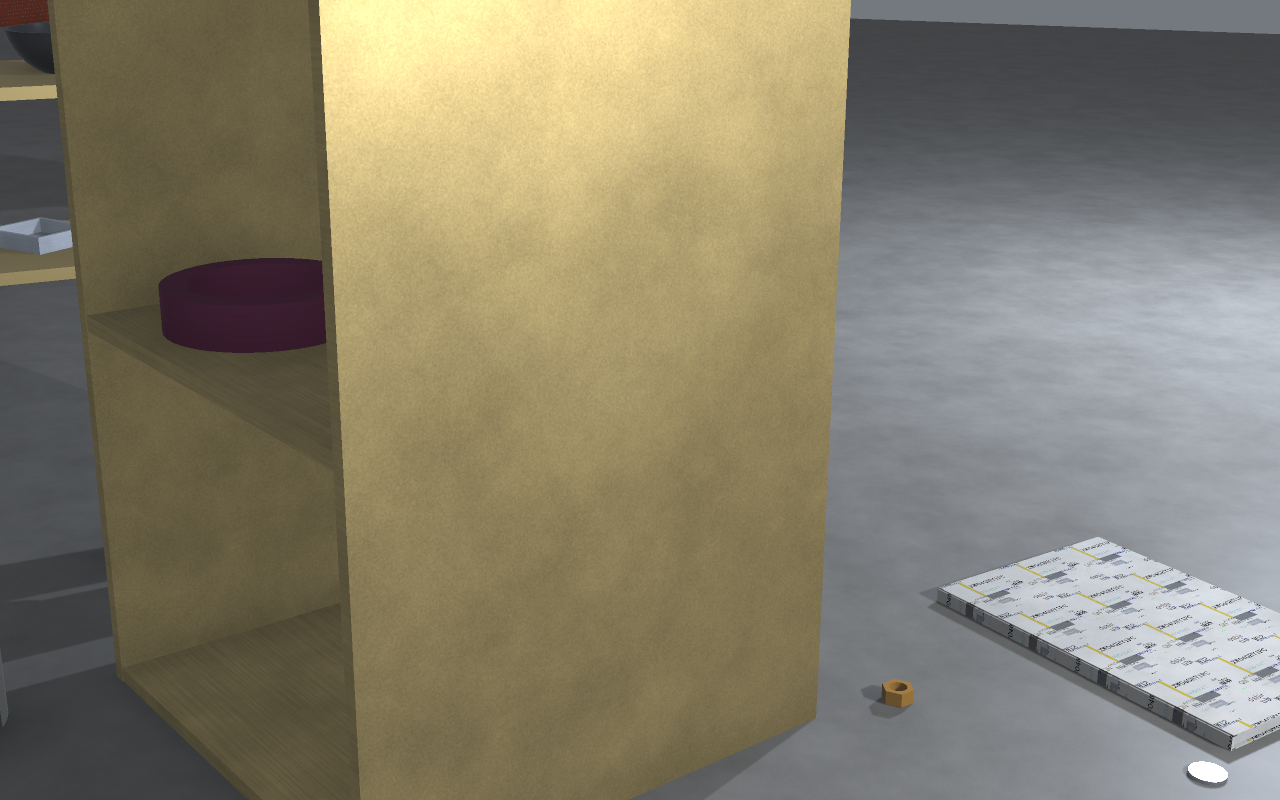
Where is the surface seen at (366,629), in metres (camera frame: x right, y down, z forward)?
(-0.116, 0.097, 0.682)

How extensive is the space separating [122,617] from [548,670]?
11.68 inches

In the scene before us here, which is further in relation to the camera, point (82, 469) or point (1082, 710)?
point (82, 469)

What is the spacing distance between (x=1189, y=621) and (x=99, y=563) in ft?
2.31

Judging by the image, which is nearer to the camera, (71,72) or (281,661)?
(71,72)

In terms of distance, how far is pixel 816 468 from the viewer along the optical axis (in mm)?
840

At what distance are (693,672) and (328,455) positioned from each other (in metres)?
0.25

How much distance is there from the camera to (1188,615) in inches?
39.30

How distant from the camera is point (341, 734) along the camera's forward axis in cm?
85.4

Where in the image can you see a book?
[1140, 634]

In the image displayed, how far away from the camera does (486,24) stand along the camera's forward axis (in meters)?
0.65

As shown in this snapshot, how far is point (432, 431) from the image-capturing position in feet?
2.23

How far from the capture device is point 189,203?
34.54 inches

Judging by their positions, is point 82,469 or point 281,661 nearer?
point 281,661

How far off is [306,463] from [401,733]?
11.59 inches

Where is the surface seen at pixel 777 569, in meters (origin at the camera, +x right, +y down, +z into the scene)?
(0.072, 0.088, 0.840)

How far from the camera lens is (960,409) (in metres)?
1.41

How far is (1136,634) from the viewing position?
973mm
